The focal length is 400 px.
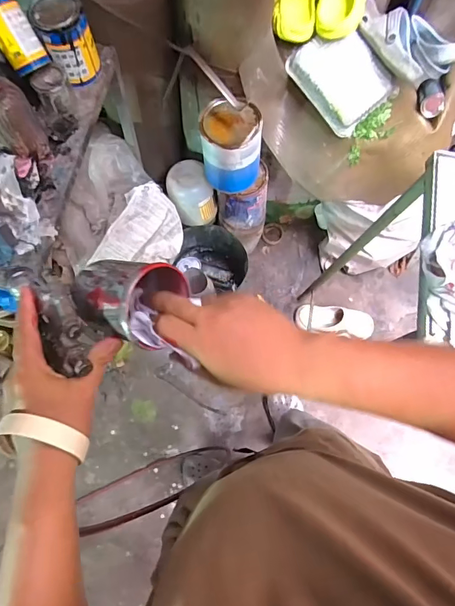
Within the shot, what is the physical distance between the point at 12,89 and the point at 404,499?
826 millimetres

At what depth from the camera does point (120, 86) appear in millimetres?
984

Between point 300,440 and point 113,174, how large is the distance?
945mm

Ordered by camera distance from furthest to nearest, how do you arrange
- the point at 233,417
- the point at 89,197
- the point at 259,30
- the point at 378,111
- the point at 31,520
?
1. the point at 233,417
2. the point at 89,197
3. the point at 378,111
4. the point at 259,30
5. the point at 31,520

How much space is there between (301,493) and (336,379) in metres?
0.105

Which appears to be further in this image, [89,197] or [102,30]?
[89,197]

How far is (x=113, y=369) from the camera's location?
145.0cm

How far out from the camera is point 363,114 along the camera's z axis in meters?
1.034

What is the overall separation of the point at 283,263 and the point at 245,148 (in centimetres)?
62.4

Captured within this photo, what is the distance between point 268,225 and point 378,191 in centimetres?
50.3

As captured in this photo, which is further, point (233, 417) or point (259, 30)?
point (233, 417)

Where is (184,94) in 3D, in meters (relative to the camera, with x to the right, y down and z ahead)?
(-0.121, -0.592, 1.160)

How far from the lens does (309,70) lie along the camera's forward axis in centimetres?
102.3

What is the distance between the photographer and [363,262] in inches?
60.44

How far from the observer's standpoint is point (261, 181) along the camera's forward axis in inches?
48.23

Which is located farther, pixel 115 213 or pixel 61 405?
pixel 115 213

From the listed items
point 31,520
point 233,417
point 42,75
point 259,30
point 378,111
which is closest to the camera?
point 31,520

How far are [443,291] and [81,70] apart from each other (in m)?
0.818

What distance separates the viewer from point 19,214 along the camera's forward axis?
0.783 metres

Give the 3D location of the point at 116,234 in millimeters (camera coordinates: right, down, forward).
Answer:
(-331, -204, 1206)

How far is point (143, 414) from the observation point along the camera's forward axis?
138.0 cm

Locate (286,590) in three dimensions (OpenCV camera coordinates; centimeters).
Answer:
(3.9, 19.1, 26.0)

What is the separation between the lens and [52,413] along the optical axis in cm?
34.9
